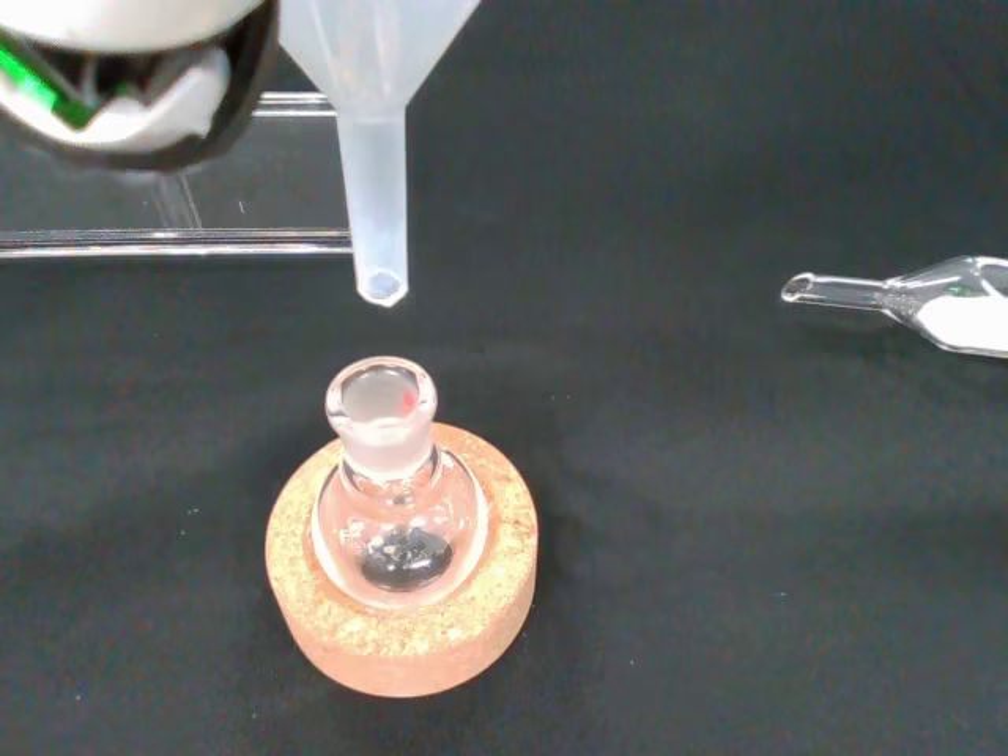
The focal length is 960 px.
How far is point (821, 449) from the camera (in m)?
0.333
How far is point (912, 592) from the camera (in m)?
0.300
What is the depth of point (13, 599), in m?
0.295
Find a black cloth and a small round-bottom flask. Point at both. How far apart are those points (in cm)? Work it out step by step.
Black cloth: at (767, 481), depth ~ 32.5 cm
Small round-bottom flask: at (400, 511), depth ~ 25.3 cm
Gap across the image ~ 11.6 cm
Depth gap = 32.5 - 25.3 = 7.2 cm
Total distance = sqrt(gap across the image**2 + depth gap**2) = sqrt(11.6**2 + 7.2**2) = 13.7 cm
